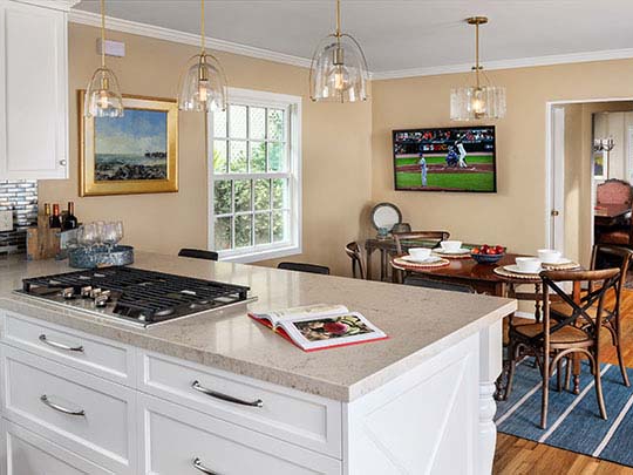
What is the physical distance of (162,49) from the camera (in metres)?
4.64

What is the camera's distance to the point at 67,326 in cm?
226

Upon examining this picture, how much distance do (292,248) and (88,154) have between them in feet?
7.22

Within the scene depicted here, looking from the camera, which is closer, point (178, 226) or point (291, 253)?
point (178, 226)

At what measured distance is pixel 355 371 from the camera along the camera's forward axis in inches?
62.5

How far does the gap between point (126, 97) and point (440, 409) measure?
3.29 meters

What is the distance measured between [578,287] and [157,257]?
8.34 ft

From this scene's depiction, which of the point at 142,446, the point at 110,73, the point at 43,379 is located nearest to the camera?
the point at 142,446

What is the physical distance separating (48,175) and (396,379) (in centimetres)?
246

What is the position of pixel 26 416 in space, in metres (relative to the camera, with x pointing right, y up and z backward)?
(-1.13, -0.70, -2.53)

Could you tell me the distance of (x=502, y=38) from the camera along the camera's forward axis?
4882 millimetres

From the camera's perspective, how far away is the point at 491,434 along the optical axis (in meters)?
2.27

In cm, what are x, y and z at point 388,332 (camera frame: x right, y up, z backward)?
(22, -29, -195)

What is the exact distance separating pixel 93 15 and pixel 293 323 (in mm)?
3072

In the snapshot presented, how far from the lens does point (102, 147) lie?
428 cm

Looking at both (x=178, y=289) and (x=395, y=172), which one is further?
(x=395, y=172)

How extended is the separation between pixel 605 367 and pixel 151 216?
11.4 feet

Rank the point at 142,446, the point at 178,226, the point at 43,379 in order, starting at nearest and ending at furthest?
1. the point at 142,446
2. the point at 43,379
3. the point at 178,226

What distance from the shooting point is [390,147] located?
22.1ft

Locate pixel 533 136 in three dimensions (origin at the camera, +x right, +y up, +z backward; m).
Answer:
(2.00, 0.93, -5.86)

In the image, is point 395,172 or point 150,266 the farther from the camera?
point 395,172

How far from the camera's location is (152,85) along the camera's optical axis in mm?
4583

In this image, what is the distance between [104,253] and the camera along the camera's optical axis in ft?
10.6
